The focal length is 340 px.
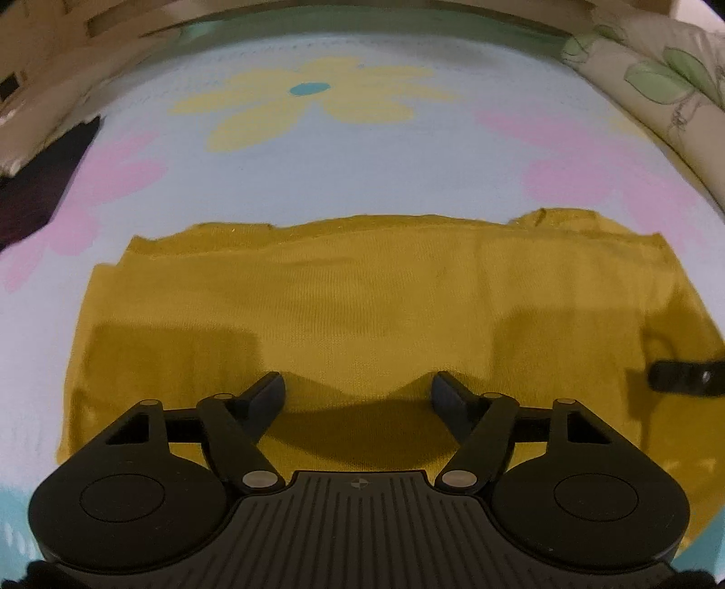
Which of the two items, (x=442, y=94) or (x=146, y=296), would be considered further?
(x=442, y=94)

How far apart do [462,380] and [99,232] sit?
284mm

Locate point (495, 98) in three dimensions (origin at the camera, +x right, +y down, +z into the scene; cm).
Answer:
(15.8, -24.3, 32.0)

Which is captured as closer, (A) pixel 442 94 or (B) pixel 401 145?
(B) pixel 401 145

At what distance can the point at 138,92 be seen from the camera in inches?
15.00

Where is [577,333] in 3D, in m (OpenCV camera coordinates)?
(0.110, 0.015, 0.146)

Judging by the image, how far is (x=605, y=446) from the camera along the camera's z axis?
0.200ft

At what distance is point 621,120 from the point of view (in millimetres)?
339

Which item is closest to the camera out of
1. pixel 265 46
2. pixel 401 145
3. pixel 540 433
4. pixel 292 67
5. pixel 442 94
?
pixel 540 433

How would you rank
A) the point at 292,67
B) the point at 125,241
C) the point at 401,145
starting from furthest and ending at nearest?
the point at 292,67, the point at 401,145, the point at 125,241

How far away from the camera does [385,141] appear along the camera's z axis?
0.841 feet

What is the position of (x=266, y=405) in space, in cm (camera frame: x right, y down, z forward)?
(-3.5, 3.7, 11.8)

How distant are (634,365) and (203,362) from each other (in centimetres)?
22.2

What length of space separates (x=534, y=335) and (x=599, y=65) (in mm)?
612

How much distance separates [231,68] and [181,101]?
0.111 metres

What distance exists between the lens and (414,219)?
0.625 ft

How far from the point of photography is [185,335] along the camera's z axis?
5.87 inches

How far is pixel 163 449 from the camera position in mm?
65

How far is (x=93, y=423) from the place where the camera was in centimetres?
12.4

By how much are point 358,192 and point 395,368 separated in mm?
131

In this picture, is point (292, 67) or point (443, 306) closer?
point (443, 306)

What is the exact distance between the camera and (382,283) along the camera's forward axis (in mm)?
165

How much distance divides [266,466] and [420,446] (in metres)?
0.076
